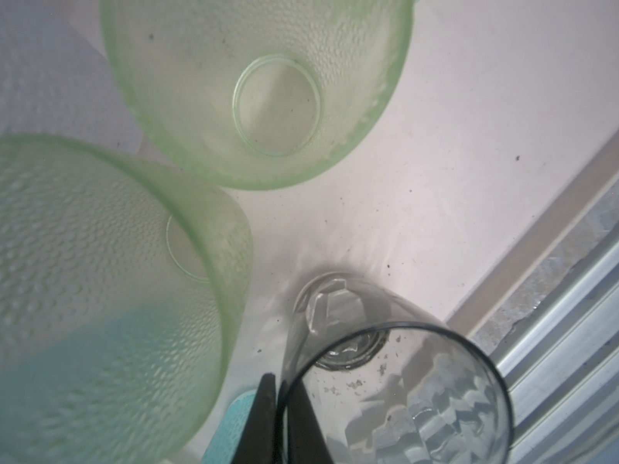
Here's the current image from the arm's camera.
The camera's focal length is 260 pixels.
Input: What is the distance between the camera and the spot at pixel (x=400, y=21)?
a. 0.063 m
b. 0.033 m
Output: a
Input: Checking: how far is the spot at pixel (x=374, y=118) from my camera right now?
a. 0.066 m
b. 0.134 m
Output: a
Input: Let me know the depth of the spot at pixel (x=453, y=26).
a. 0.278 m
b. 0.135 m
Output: b
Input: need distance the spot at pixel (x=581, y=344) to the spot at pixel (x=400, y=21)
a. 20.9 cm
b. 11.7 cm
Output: a
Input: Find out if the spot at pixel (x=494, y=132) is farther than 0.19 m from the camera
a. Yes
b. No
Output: b
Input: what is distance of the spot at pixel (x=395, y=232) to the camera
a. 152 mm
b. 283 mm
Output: a
